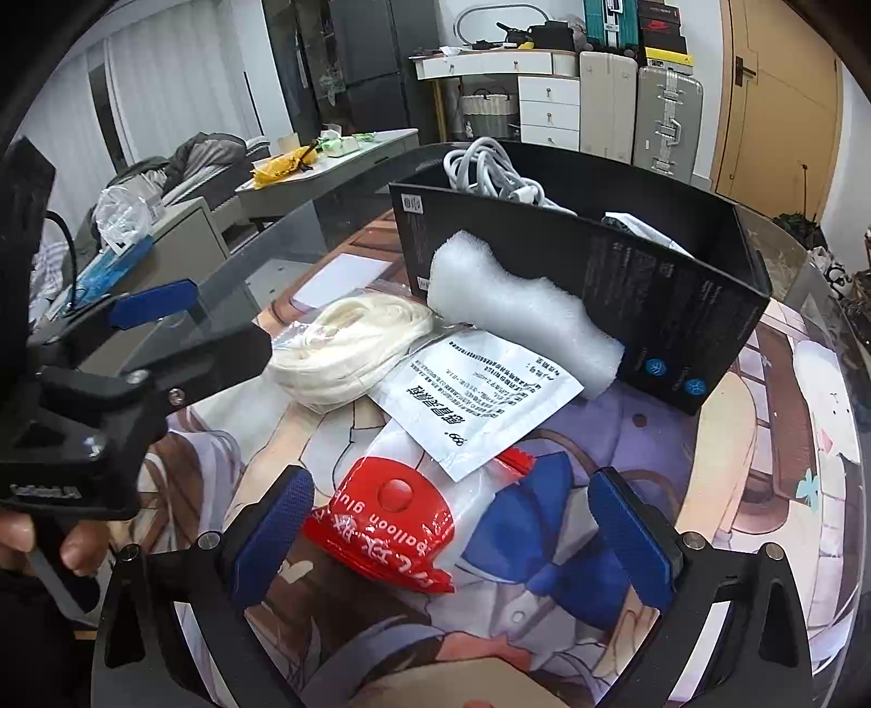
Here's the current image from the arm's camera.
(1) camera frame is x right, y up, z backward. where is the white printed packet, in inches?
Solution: (0.4, -0.2, -5.1)
